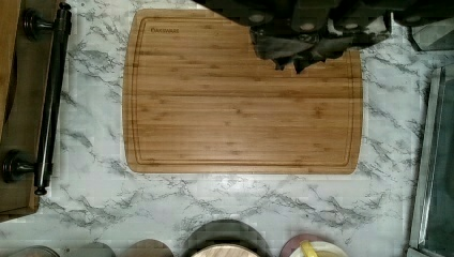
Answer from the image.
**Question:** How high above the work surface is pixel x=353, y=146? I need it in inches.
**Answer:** Its height is 0.8 inches.

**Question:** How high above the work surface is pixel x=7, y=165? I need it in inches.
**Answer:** Its height is 4.2 inches.

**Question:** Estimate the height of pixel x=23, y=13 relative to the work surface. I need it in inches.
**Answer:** Its height is 4.7 inches.

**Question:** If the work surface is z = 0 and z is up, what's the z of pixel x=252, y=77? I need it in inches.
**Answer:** Its height is 0.7 inches.

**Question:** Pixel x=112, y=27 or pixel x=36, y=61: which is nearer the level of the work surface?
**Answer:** Pixel x=112, y=27 is lower.

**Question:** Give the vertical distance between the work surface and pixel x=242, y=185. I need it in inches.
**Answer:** It's 0.0 inches up.

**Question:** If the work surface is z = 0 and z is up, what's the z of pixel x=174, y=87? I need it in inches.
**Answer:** It's 0.8 inches up.

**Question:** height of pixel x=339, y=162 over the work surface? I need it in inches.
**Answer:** Its height is 0.7 inches.

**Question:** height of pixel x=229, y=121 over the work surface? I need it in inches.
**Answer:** Its height is 0.8 inches.

